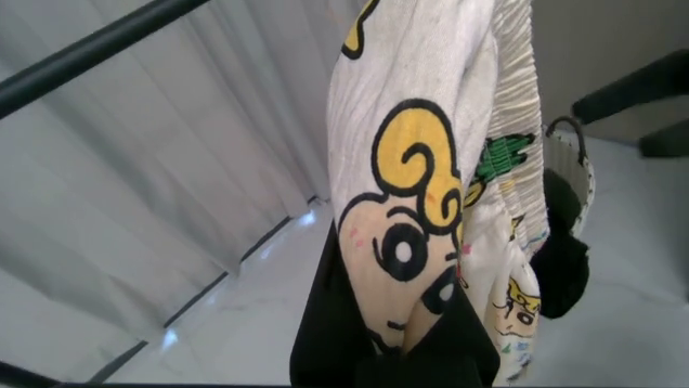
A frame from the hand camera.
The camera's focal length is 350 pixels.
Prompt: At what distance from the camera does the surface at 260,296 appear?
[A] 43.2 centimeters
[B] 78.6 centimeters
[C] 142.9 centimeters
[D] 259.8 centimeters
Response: [C] 142.9 centimeters

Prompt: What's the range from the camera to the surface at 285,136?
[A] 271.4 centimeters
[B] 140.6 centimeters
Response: [B] 140.6 centimeters

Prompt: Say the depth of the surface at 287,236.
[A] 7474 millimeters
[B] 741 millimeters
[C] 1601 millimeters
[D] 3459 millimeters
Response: [C] 1601 millimeters

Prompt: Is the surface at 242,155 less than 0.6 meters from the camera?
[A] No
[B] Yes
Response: [A] No

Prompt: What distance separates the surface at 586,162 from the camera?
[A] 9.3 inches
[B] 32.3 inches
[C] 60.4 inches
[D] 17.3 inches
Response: [B] 32.3 inches

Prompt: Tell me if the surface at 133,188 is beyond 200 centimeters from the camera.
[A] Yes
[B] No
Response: [B] No

